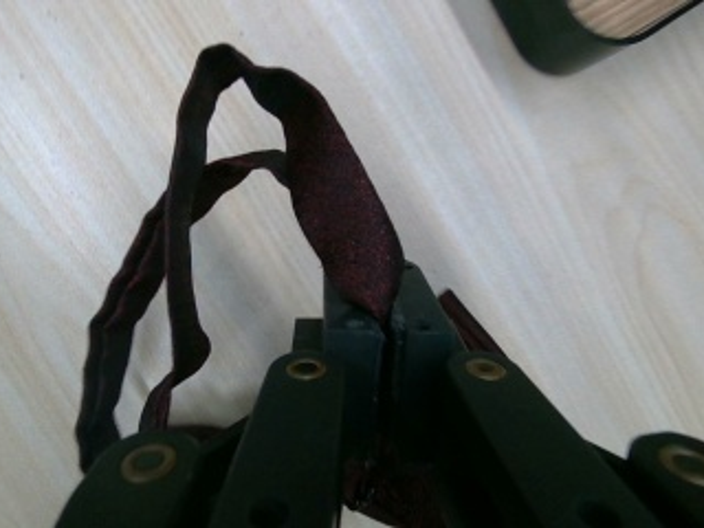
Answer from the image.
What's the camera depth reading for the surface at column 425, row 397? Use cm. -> 8.1 centimetres
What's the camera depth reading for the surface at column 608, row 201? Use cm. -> 18.0 centimetres
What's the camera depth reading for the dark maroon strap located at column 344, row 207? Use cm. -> 9.5 centimetres
